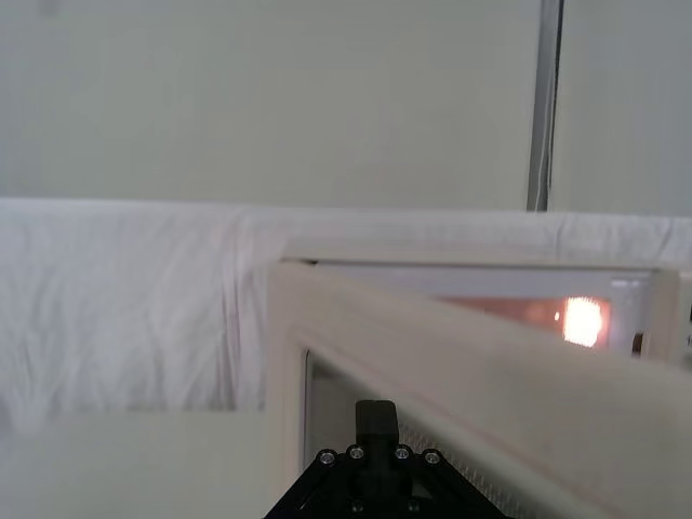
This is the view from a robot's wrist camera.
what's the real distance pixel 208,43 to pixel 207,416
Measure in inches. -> About 27.7 inches.
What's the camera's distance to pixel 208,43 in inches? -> That's 33.4 inches.
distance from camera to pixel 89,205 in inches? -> It's roughly 25.8 inches from the lens.
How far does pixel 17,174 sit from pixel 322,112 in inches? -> Approximately 24.2 inches.
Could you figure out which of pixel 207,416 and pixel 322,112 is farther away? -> The farther one is pixel 322,112.
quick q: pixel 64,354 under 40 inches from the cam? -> Yep.
